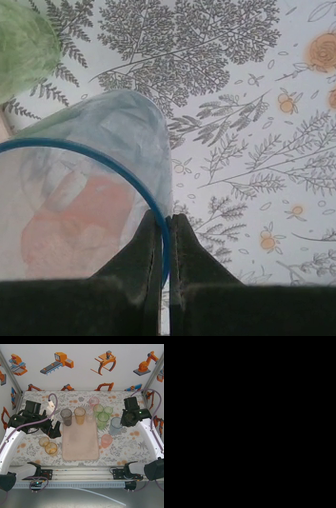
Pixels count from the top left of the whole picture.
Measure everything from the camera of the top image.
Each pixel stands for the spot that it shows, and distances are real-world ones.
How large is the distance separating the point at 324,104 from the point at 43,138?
0.26 m

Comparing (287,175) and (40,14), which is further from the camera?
(287,175)

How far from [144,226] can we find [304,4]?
249 millimetres

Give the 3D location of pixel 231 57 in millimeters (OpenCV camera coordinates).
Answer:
(52, -90, 305)

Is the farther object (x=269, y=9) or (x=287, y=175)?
(x=287, y=175)

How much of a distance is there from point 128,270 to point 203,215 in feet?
0.89

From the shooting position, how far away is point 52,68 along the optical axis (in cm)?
30.8

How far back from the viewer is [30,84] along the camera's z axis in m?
0.26

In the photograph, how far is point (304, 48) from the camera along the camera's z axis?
29.9 cm

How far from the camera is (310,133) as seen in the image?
1.051ft

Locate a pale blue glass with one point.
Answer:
(115, 127)

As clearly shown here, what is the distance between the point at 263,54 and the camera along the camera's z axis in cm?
30.3

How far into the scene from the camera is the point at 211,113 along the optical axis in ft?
1.05

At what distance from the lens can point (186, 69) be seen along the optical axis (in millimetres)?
311

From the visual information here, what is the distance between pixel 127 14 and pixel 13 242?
0.684 feet

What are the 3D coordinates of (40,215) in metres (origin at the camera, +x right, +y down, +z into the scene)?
(-0.062, 0.023, 0.184)

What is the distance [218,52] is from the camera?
1.001 ft
